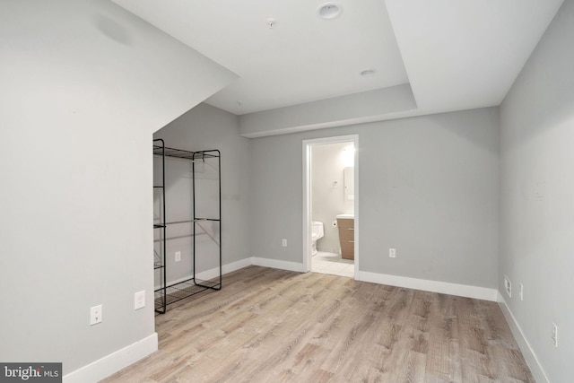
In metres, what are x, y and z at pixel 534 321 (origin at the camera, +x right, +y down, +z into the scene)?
(1.64, 0.86, 1.95)

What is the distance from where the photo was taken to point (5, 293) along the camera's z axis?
4.87ft

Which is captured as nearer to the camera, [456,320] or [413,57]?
[413,57]

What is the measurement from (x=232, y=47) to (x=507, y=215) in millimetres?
2940

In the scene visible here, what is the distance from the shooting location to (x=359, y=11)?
6.57 ft

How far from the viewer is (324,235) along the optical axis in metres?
5.99

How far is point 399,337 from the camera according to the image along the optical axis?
7.94 feet

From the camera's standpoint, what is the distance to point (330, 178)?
589 centimetres

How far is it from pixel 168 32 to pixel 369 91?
2299mm

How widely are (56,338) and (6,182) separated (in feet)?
2.97

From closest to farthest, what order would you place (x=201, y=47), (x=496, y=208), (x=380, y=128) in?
1. (x=201, y=47)
2. (x=496, y=208)
3. (x=380, y=128)

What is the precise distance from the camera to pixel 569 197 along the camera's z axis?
1.45m

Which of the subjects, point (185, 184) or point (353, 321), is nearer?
point (353, 321)

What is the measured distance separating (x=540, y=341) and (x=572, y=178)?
1088 millimetres

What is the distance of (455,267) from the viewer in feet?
11.1

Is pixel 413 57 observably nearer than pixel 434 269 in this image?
Yes

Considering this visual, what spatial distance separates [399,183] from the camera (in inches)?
146

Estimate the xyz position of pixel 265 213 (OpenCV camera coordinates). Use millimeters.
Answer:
(-339, 346, 4723)

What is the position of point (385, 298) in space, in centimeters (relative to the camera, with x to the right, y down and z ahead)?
(110, 120, 331)

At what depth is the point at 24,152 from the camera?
1.55m

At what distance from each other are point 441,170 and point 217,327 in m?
2.95

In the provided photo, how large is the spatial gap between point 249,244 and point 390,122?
282 cm

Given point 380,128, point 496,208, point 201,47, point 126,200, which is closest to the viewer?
point 126,200
